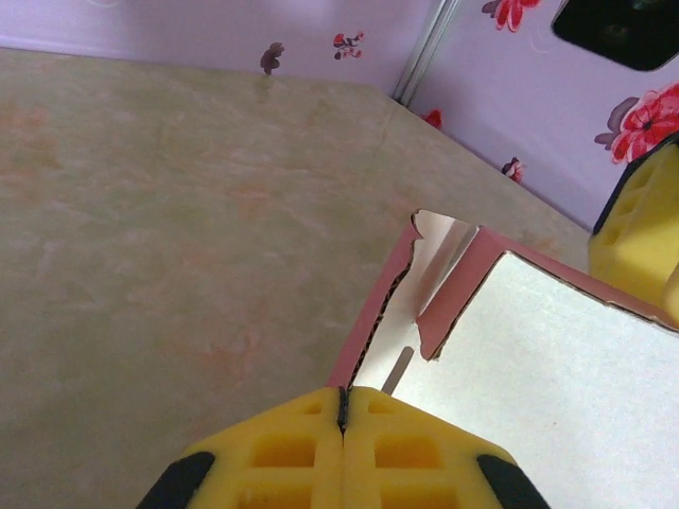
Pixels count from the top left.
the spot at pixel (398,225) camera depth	36.9 cm
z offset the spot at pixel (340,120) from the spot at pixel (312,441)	45.3 cm
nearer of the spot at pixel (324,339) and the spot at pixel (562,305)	The spot at pixel (562,305)
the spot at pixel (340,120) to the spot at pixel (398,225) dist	21.4 cm
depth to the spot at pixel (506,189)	55.9 cm
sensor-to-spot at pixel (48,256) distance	20.9 cm
